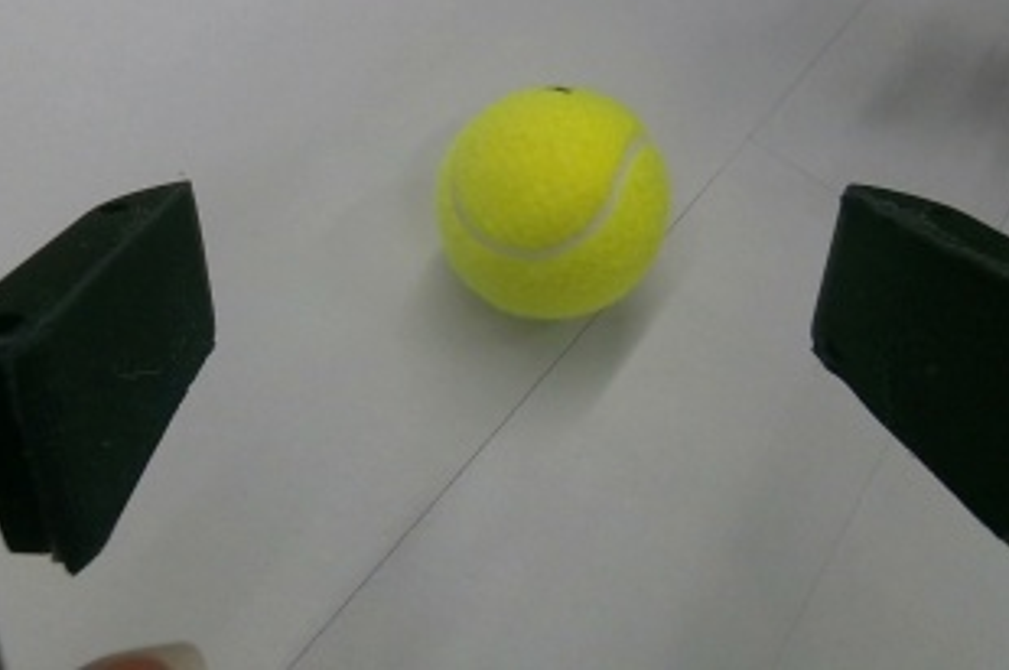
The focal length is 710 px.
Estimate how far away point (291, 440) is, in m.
0.196
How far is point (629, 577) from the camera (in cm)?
18.6
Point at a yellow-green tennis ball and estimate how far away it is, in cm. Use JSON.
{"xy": [551, 196], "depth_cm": 17.3}
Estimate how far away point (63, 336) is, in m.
0.067
